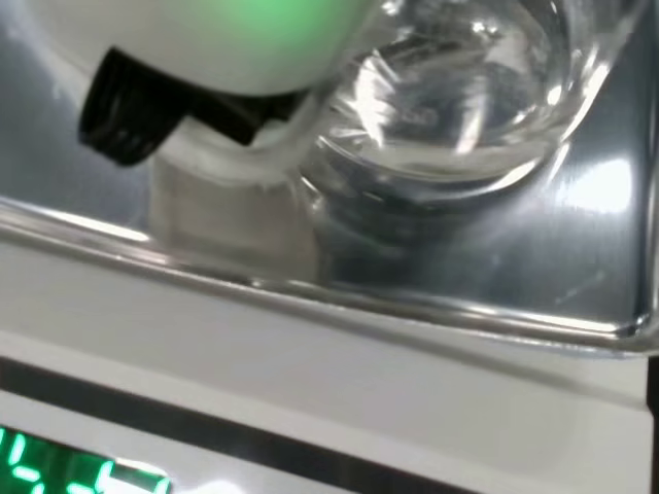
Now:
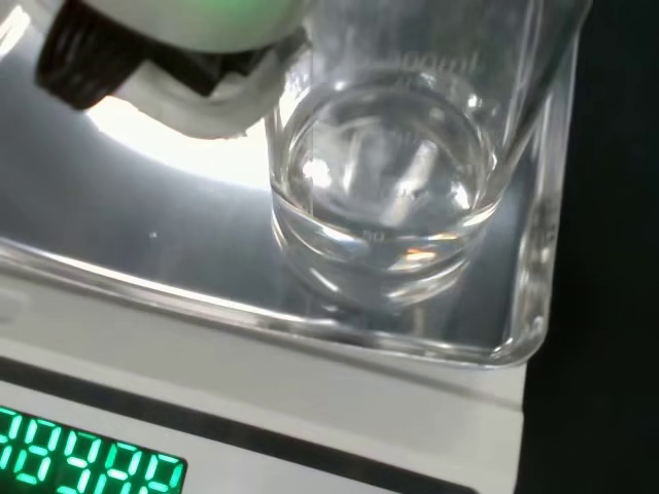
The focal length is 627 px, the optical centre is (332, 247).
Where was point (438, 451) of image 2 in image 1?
[533, 469]
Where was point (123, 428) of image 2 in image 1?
[86, 433]
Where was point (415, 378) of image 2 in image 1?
[495, 364]
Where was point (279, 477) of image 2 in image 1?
out of view
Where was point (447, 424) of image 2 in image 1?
[544, 430]
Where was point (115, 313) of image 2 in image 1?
[78, 273]
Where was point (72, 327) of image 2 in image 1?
[18, 293]
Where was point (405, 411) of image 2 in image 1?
[483, 411]
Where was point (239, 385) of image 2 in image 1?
[249, 373]
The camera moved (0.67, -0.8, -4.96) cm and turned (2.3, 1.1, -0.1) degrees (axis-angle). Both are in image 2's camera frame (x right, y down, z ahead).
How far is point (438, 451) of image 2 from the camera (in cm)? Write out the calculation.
In image 1: (533, 469)
Lens distortion: small
Corrected for the turn = (533, 469) rotated by (-2.3, -1.1, 0.1) degrees = (522, 497)
Disparity in x = 522 - 438 = 84 px
Pixels from centre = 522 - 332 = 190 px
Depth = (focal length * move right - pixels from centre * move ahead) / disparity = (627 * 0.67 - 190 * (-4.96)) / 84 = (420.09 - (-942.4)) / 84 = 1362.49 / 84 = 16.2 cm
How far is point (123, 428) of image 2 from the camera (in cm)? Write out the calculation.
In image 1: (86, 433)
Lens distortion: small
Corrected for the turn = (86, 433) rotated by (-2.3, -1.1, 0.1) degrees = (68, 462)
Disparity in x = 68 - 123 = -55 px
Pixels from centre = 68 - 332 = -264 px
Depth = (focal length * move right - pixels from centre * move ahead) / disparity = (627 * 0.67 - (-264) * (-4.96)) / (-55) = (420.09 - 1309.44) / (-55) = -889.35 / (-55) = 16.2 cm
